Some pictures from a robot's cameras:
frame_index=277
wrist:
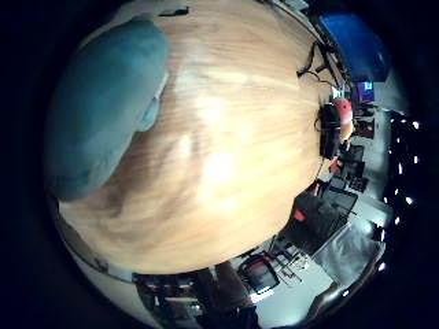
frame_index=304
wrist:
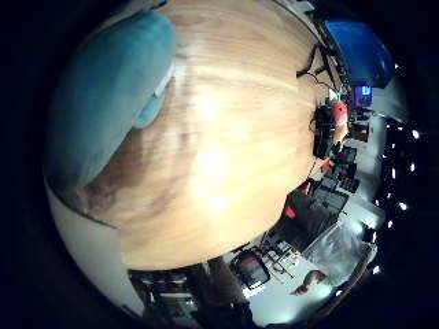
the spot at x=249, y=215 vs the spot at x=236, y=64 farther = The spot at x=249, y=215
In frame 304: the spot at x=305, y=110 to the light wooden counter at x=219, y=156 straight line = 283 millimeters
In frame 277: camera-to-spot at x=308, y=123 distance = 228 millimeters
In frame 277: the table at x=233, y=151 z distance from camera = 108 millimeters
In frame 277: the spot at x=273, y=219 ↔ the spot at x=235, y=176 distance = 154 millimeters
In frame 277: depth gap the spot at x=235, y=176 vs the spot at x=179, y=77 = 42 millimeters
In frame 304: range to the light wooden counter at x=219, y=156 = 106 millimeters
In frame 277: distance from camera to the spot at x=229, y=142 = 104 millimeters
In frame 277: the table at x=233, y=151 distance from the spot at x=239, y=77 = 80 millimeters
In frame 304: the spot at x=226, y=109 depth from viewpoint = 95 millimeters
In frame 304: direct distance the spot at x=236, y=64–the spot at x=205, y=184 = 132 millimeters
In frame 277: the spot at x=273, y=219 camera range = 176 millimeters
